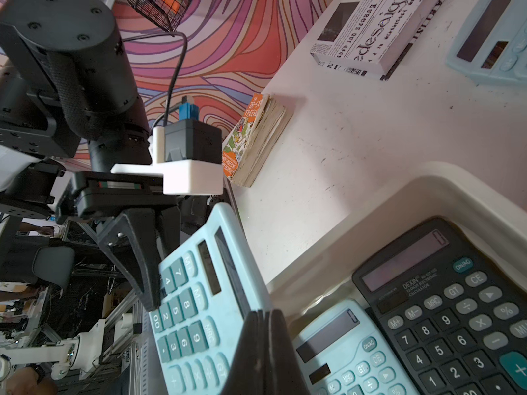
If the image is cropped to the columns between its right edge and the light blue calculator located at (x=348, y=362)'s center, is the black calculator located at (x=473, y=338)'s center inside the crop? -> yes
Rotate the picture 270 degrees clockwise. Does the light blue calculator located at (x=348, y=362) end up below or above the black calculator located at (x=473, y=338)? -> below
